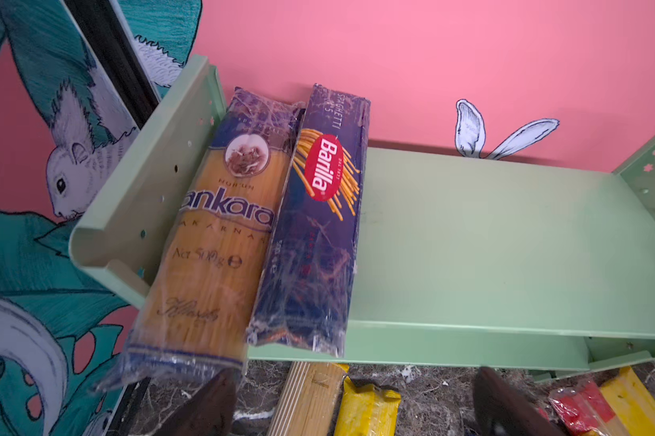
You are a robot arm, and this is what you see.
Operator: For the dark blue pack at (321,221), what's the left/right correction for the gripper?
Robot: Left: 0.8 in.
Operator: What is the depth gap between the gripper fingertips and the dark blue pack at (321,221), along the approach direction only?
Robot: ~4.7 in.
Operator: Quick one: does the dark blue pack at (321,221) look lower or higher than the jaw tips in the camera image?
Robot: Higher.
